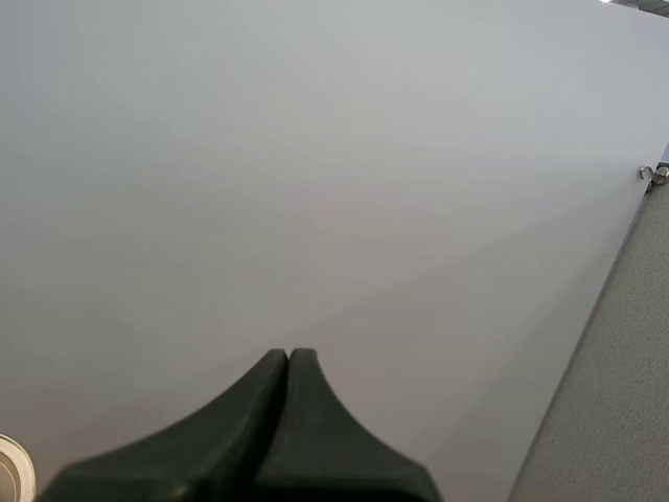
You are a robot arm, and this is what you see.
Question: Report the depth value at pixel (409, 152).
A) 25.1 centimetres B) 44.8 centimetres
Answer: B

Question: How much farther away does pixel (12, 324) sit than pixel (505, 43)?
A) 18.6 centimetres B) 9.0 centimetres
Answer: B

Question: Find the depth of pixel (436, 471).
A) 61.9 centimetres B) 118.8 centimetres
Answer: A

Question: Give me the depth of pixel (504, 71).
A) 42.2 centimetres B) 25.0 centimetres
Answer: A

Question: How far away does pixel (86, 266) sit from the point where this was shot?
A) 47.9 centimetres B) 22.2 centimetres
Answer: A

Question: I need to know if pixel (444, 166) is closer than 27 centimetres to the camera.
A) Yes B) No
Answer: B

